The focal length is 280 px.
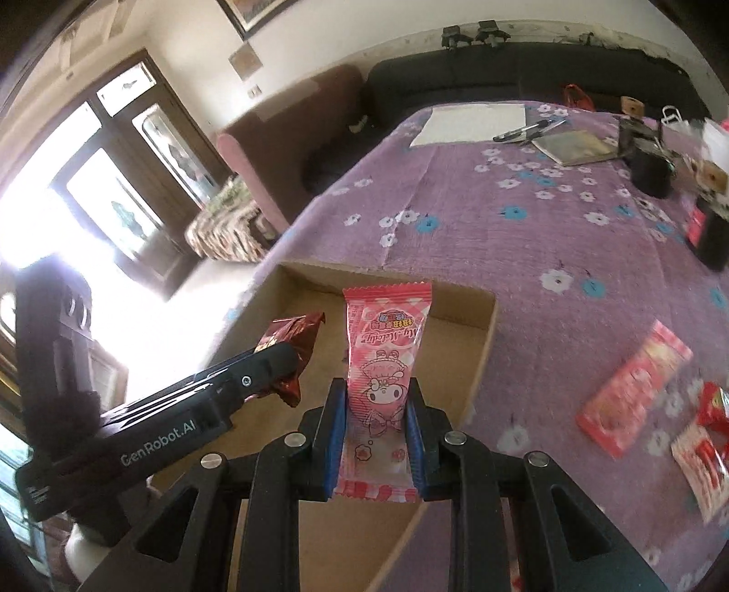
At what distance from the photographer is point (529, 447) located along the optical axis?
127mm

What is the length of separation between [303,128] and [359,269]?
1268 millimetres

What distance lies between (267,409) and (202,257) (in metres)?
2.773

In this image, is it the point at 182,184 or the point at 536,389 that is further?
the point at 182,184

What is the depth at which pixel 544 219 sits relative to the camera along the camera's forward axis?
8.25 inches

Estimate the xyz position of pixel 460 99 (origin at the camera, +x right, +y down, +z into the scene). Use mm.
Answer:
(408, -981, 963)

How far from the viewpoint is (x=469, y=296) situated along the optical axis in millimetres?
159

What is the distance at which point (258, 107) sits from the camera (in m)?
0.919

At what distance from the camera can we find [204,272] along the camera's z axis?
220.2 centimetres

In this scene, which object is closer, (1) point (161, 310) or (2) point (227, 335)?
(2) point (227, 335)

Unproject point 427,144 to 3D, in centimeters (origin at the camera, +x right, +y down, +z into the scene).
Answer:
(8.7, -26.3, 37.4)

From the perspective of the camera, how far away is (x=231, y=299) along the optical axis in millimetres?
1715

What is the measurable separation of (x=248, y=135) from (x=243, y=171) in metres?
0.187

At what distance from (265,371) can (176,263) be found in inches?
117.03

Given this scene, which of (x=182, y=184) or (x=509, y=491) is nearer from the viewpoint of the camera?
(x=509, y=491)

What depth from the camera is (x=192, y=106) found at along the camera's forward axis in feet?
6.165

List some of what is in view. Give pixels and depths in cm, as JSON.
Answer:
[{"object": "notebook", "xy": [574, 145], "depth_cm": 24.7}, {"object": "white sheet", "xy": [474, 121], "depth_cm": 36.7}]

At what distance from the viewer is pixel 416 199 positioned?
289 mm
